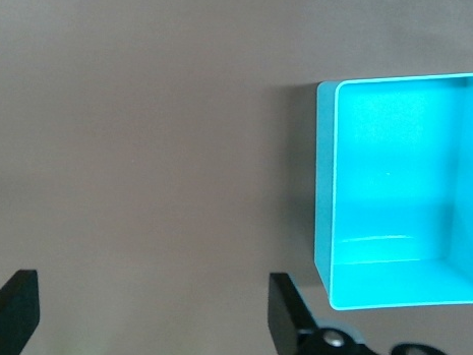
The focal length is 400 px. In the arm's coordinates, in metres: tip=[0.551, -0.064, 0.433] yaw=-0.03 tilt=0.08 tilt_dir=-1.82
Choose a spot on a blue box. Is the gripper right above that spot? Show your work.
Blue box: at (326, 187)
Going straight down, the gripper lands at: (178, 121)
Error right in the image: about 0.210 m
Error up in the image: about -0.088 m
Image right, in the arm's axes = (cos(yaw), sin(yaw)) = (cos(-0.03), sin(-0.03)) = (1.000, -0.030)
Image up, in the arm's axes = (-sin(yaw), cos(yaw)) = (0.030, 1.000)
Move = error right * image right + error up * image up = 0.210 * (1.000, -0.030) + (-0.088) * (0.030, 1.000) = (0.207, -0.094) m
Goal = tip + move = (0.551, -0.064) + (0.207, -0.094) = (0.758, -0.158) m
Distance to move = sqrt(0.207^2 + (-0.094)^2) = 0.227 m
Lined up (within 0.02 m)? 0.227 >= 0.02, so no
